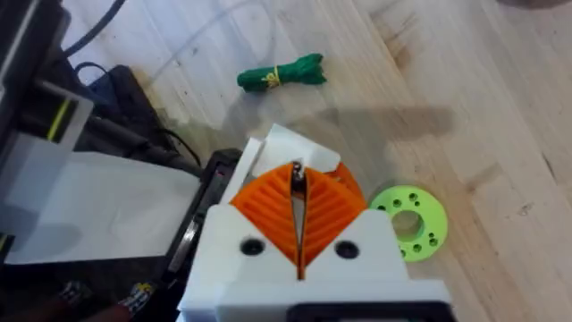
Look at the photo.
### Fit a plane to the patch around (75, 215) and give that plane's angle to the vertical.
24°.

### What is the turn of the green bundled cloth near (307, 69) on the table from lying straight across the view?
10°.

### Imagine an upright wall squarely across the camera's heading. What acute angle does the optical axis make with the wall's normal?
78°.

